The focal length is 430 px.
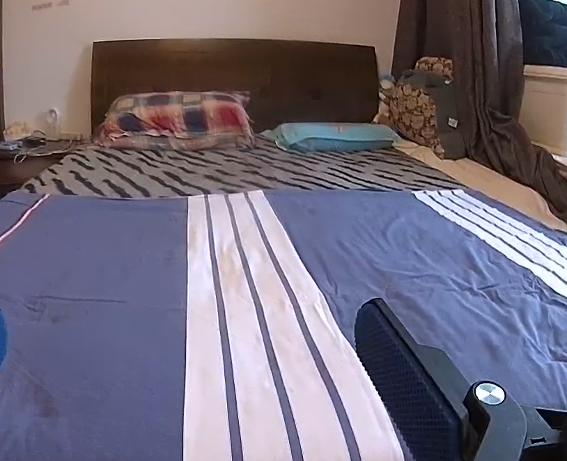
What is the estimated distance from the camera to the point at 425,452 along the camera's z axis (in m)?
0.081

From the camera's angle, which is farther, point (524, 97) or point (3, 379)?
point (524, 97)

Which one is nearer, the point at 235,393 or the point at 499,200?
the point at 235,393

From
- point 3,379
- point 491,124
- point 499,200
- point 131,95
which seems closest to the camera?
point 3,379

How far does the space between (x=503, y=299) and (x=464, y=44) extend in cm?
139.3

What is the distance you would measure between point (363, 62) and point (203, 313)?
192.4 centimetres

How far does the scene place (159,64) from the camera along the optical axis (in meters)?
1.939

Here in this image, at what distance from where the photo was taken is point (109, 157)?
1554 millimetres

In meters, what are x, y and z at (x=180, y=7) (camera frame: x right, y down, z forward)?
(-0.483, -1.131, 1.927)

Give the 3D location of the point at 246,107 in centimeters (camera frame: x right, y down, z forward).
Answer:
(-17.1, -60.6, 206.7)

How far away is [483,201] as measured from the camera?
121.3cm

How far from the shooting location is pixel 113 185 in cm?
120.4

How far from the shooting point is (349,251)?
809 millimetres

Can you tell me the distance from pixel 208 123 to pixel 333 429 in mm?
1521

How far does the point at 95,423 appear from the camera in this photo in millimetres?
362

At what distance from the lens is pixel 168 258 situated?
29.26 inches

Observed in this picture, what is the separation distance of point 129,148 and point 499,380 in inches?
62.66

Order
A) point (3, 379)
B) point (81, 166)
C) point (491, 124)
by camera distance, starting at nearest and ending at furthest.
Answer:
point (3, 379) < point (81, 166) < point (491, 124)

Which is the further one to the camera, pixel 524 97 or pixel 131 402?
pixel 524 97

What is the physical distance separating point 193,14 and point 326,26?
0.703 meters

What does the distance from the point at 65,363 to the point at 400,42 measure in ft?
7.431

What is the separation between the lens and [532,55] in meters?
1.403

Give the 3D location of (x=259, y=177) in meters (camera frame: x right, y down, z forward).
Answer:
(-0.074, -0.163, 1.330)
